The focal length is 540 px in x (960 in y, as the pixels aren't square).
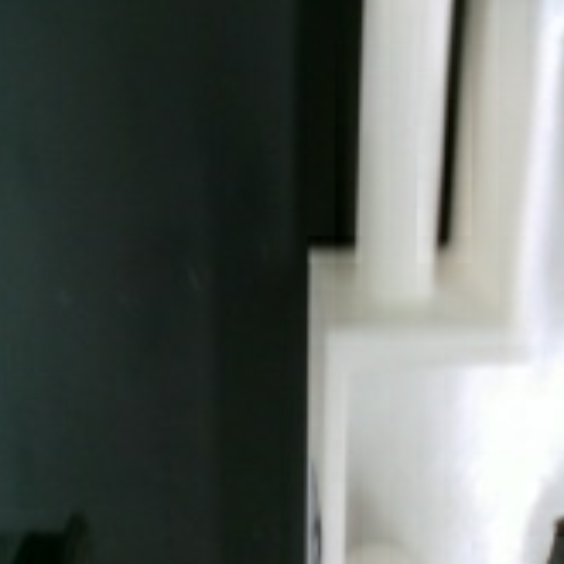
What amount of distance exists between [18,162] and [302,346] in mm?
70

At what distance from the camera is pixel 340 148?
0.128 meters

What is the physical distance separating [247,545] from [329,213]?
5.3 cm

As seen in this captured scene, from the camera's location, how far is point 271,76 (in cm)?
12.2

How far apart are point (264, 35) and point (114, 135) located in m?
0.037

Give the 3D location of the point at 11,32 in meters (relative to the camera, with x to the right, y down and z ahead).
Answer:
(-0.059, -0.031, 0.119)

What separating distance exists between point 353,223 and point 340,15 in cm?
2.8

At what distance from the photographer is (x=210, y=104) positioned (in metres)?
0.123

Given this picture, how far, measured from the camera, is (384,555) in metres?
0.142

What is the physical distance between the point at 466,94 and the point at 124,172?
0.080 meters

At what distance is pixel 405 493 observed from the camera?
14.1 cm

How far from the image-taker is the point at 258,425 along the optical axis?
0.447 feet

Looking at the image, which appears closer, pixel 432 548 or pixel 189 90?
pixel 189 90

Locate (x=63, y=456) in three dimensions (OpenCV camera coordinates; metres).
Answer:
(-0.054, 0.024, 0.134)

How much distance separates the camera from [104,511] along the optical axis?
0.450 ft

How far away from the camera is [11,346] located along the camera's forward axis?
13.0cm

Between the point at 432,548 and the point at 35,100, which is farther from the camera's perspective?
the point at 432,548

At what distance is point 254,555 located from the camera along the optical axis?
5.57 inches

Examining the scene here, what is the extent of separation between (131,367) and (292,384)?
0.040 meters

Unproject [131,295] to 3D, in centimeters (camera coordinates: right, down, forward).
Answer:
(-3.6, 0.2, 12.9)
